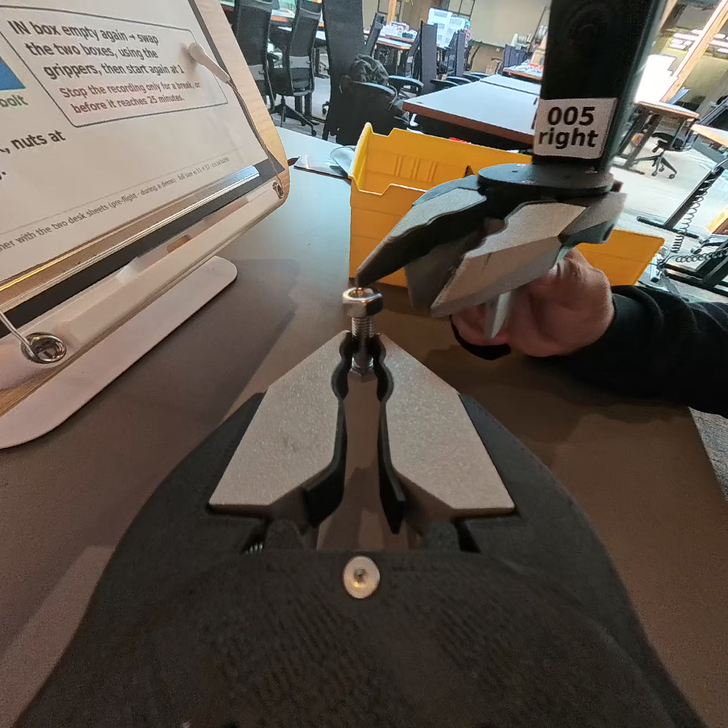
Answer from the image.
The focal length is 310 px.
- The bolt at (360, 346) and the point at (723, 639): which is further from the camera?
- the point at (723, 639)
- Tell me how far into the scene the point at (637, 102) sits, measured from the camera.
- 3.95 m
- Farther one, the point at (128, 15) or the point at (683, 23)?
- the point at (683, 23)
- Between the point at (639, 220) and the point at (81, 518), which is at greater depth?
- the point at (639, 220)
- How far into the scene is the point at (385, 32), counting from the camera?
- 4.62 m
